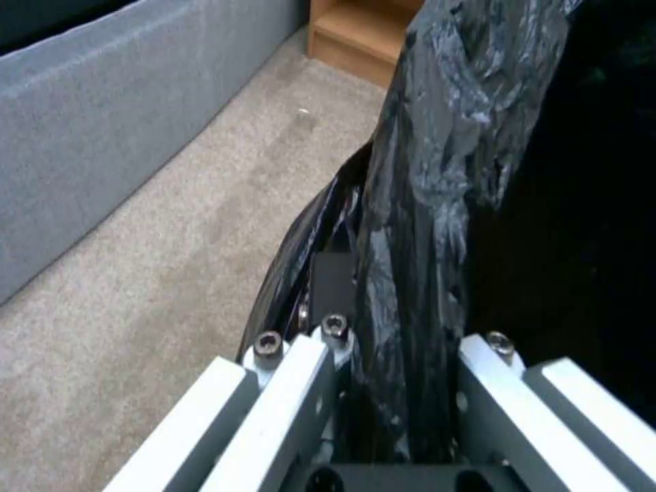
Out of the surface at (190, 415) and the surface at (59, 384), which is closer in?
The surface at (190, 415) sits closer.
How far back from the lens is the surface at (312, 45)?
85.1 cm from the camera.
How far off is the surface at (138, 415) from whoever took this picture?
35.0 cm or so.
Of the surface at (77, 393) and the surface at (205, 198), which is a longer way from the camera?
My answer is the surface at (205, 198).
